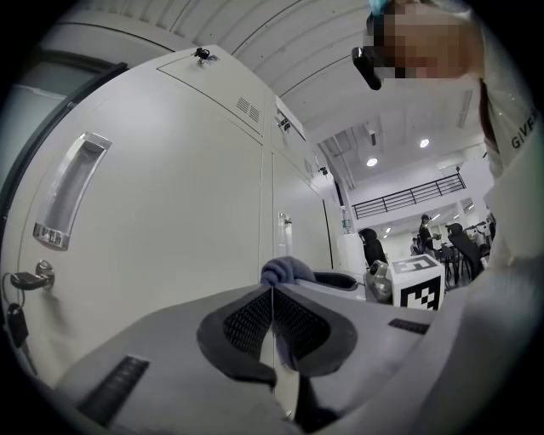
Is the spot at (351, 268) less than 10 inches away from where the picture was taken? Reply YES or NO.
NO.

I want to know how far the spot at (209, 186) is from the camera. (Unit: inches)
~5.8 inches.

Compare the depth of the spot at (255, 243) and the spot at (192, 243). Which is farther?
The spot at (255, 243).

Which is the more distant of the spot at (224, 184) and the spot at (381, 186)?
The spot at (381, 186).

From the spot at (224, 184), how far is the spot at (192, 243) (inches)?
~3.4 inches.

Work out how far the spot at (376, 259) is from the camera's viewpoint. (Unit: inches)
~44.4 inches.

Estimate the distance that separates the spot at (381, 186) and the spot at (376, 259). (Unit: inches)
~224.5 inches.

